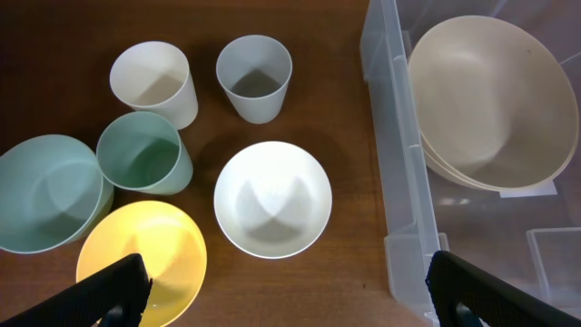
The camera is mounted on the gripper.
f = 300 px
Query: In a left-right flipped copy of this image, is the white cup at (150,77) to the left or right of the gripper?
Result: right
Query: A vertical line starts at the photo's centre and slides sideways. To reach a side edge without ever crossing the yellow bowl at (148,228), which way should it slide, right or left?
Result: right
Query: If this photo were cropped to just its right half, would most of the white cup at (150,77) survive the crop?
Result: no
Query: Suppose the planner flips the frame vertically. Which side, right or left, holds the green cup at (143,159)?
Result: left
